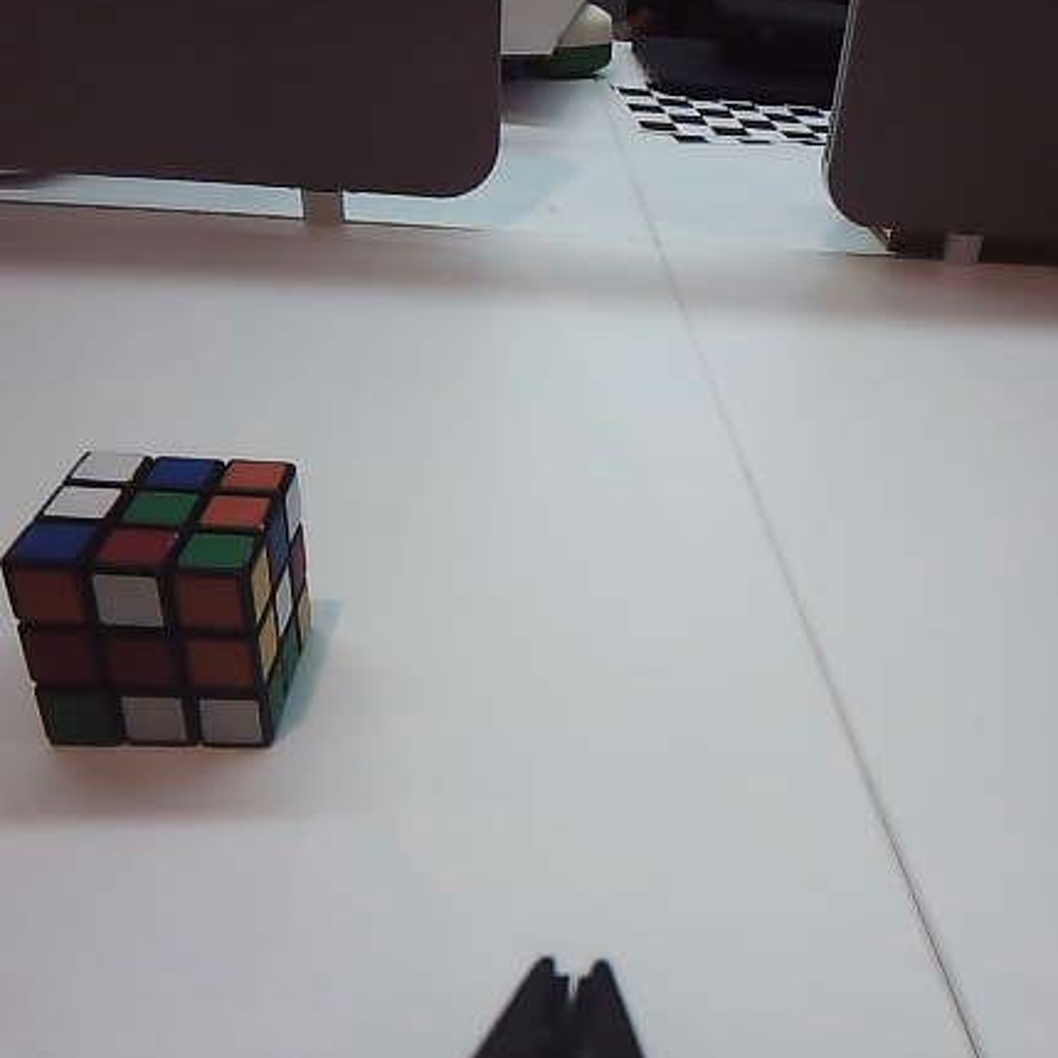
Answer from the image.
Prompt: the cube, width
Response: 77 mm

